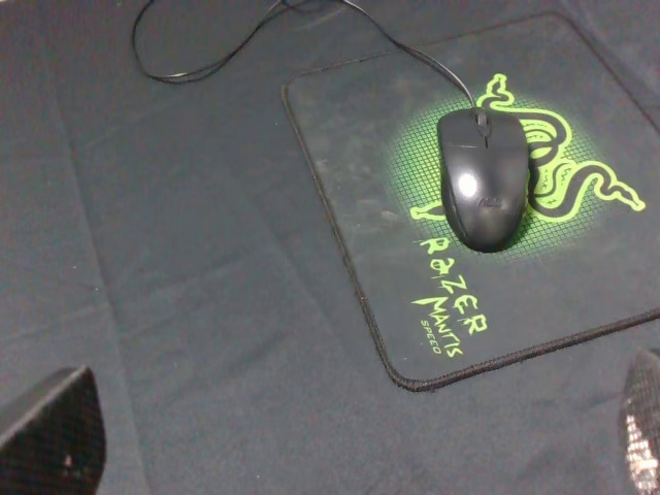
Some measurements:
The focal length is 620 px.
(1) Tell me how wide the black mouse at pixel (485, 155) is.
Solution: That'd be about 5.3 cm.
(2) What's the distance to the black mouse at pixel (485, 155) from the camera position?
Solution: I'd estimate 40.1 cm.
